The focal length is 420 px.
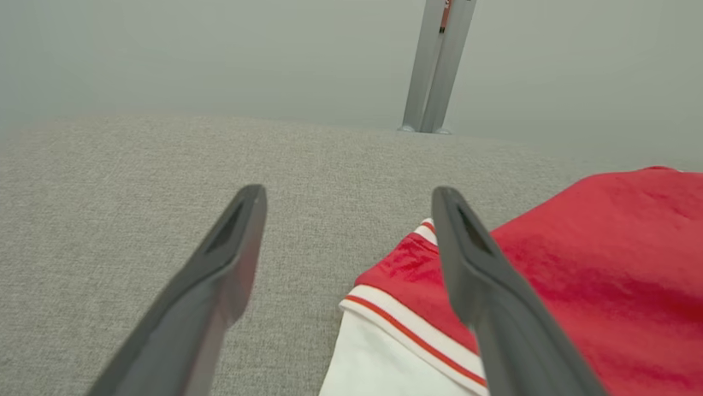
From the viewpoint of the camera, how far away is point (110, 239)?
0.837 ft

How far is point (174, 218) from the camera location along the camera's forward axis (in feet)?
0.906

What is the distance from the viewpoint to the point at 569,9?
0.667 metres

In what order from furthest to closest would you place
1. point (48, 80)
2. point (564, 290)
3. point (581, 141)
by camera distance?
1. point (581, 141)
2. point (48, 80)
3. point (564, 290)

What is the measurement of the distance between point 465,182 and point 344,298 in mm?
173

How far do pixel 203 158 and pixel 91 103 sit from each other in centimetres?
50.1

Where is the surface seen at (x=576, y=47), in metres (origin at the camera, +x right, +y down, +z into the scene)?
(0.382, -0.256, 0.704)

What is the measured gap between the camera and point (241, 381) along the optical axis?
19.4 cm

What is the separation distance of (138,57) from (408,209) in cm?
57.8

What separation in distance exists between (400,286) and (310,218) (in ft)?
0.295

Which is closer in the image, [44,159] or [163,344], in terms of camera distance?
[163,344]

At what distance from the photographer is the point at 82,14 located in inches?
24.28

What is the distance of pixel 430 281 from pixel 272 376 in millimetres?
97

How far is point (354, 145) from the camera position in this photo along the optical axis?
39.8cm

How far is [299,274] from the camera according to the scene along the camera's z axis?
0.813ft

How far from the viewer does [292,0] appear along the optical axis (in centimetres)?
63.0

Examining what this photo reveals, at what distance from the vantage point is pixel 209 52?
667 mm

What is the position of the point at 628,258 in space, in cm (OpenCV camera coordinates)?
(15.5, 3.4, 23.9)

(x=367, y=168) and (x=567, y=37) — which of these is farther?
(x=567, y=37)

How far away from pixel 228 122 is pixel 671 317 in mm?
381

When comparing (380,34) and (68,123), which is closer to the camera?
(68,123)

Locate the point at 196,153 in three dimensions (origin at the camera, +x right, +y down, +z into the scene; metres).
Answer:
(-0.134, -0.038, 0.351)

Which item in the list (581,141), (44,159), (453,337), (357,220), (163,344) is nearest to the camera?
(163,344)
